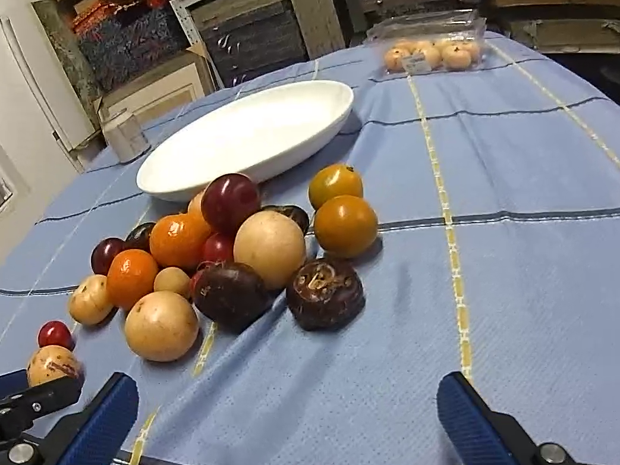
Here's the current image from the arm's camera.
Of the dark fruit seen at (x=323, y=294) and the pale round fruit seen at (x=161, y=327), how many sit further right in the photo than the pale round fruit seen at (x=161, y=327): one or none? one
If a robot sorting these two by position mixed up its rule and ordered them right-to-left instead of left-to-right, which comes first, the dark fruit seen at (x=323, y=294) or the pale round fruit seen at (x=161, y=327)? the dark fruit
